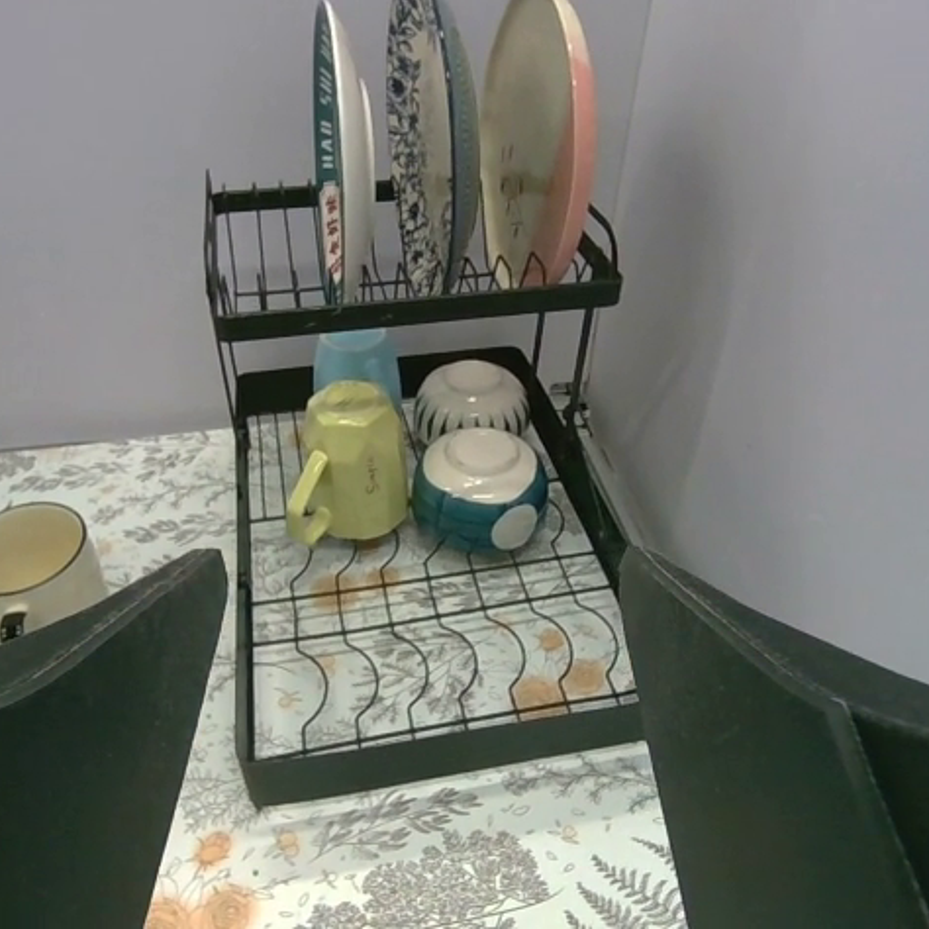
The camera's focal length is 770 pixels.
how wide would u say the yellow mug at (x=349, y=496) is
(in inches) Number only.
3
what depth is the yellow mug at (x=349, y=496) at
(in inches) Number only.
24
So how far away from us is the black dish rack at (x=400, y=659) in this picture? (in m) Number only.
0.57
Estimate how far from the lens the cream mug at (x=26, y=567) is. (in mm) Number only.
564
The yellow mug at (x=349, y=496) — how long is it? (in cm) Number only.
13
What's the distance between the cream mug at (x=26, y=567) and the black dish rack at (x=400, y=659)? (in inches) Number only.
11
